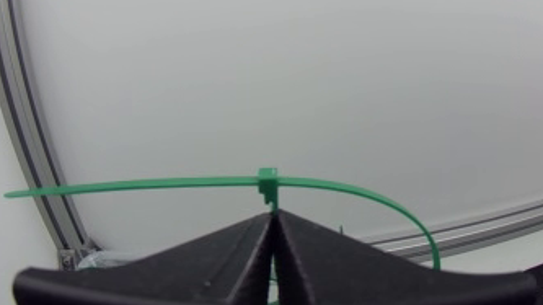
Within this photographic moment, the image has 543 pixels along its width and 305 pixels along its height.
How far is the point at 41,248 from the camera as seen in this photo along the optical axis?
0.445 meters

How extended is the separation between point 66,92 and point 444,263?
1.967 ft

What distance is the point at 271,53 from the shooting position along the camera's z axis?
0.416m

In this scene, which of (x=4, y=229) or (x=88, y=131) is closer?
(x=4, y=229)

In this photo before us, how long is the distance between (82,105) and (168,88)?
0.123 meters

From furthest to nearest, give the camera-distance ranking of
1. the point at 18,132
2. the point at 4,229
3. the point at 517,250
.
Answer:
1. the point at 517,250
2. the point at 18,132
3. the point at 4,229

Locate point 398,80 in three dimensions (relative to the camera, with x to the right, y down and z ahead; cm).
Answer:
(16.0, -8.8, 43.9)

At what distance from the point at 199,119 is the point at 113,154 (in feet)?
0.436

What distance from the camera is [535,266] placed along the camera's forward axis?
0.445 metres

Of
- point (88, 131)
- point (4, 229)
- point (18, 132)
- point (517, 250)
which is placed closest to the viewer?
point (4, 229)

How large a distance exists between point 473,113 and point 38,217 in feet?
2.087

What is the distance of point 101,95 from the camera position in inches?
16.87

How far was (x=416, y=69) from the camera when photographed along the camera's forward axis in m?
0.433

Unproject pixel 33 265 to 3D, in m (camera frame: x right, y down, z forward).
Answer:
(-0.325, 0.162, 0.417)

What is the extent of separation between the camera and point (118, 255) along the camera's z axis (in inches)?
20.06

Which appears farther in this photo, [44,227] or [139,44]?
[44,227]

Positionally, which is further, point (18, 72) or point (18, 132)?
point (18, 132)

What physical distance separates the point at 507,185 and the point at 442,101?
0.222 metres

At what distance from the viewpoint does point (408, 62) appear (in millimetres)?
429

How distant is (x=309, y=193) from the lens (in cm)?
50.8

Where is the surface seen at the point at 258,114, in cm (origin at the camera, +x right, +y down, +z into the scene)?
(-1.6, -4.6, 45.2)

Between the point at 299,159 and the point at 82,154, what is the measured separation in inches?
11.73

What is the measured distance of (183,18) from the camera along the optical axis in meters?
0.392
